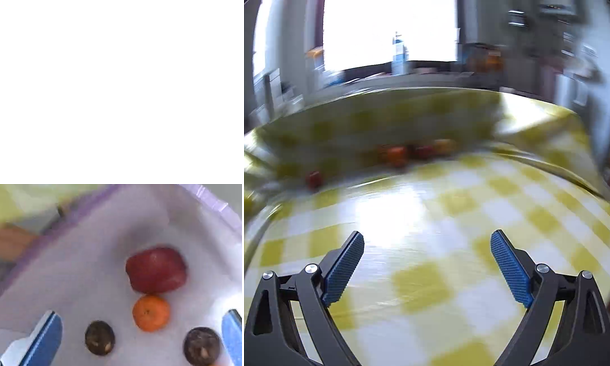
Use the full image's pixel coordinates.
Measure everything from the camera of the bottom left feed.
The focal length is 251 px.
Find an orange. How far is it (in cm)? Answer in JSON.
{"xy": [152, 313], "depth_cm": 28.2}
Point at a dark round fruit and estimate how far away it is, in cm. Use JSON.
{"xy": [99, 337], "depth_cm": 29.9}
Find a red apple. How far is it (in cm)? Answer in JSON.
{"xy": [156, 270], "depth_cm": 27.1}
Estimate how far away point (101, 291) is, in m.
0.319
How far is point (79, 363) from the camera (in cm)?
31.2
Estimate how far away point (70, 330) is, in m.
0.330
